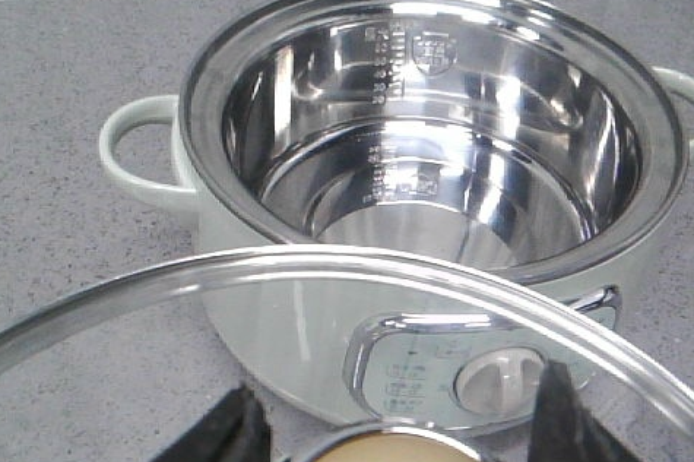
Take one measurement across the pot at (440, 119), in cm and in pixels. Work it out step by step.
Actual size: about 22.5 cm
Edges: (183, 89), (681, 181)
Size in pixels = sqrt((681 - 183)^2 + (181 - 89)^2) = 506 px
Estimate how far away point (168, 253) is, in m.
0.446
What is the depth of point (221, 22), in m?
0.629
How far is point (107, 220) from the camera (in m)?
0.460
